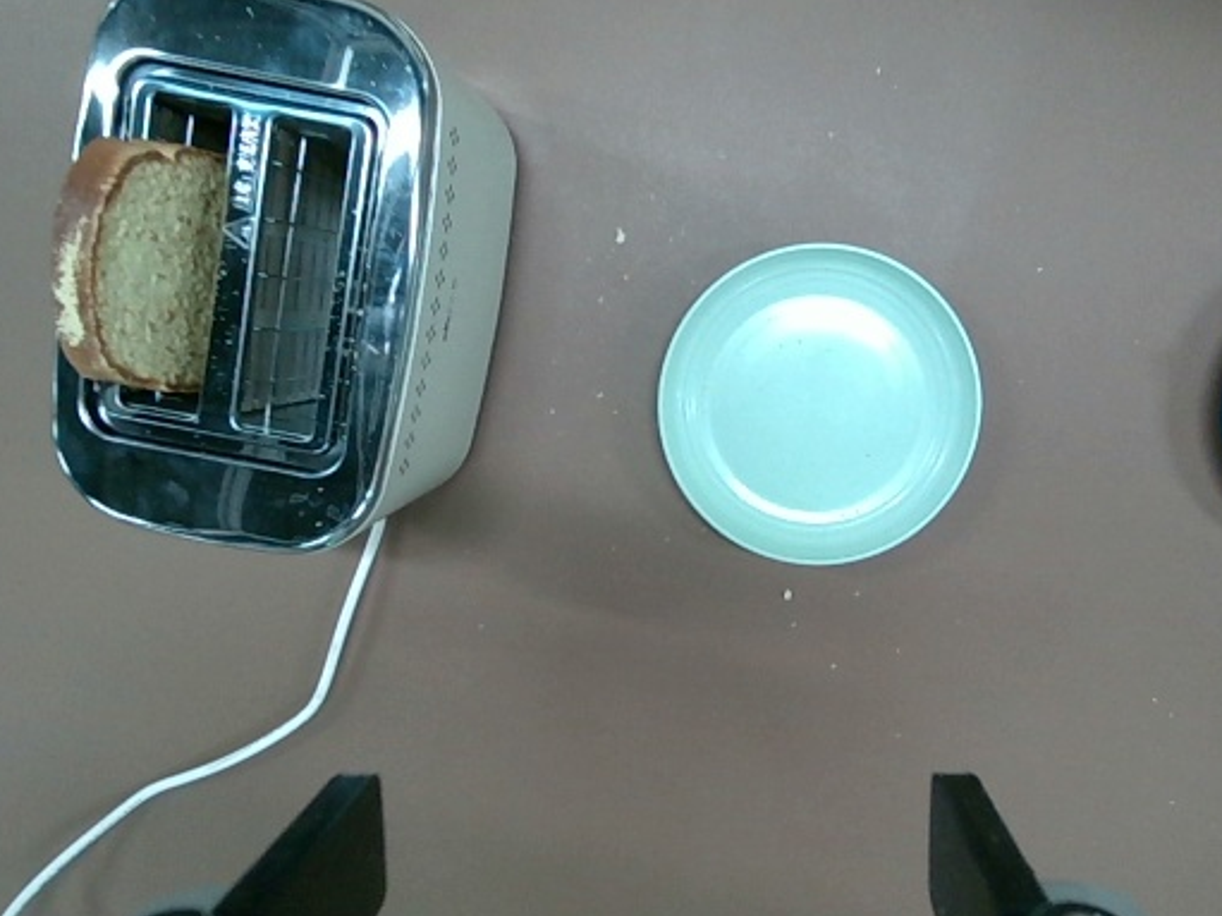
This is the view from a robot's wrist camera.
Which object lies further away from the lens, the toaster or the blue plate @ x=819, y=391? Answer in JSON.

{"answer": "blue plate"}

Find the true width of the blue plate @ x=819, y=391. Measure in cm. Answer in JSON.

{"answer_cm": 19.9}

